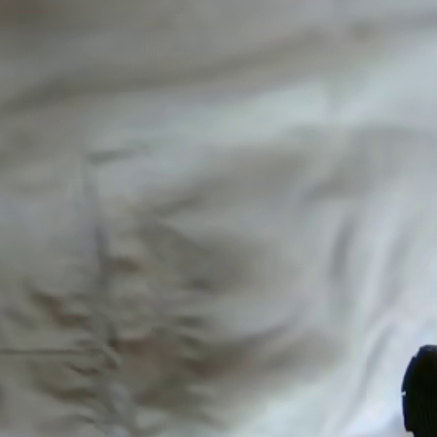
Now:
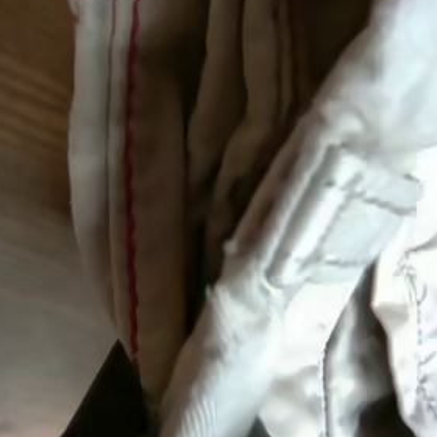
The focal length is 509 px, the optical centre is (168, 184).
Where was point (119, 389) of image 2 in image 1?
on the gripper
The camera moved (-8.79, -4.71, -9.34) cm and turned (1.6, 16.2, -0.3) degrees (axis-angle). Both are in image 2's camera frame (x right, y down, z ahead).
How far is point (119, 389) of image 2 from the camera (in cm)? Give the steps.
In image 1: it moves with the camera, so can't triangulate
Estimated depth ≈ 7.1 cm
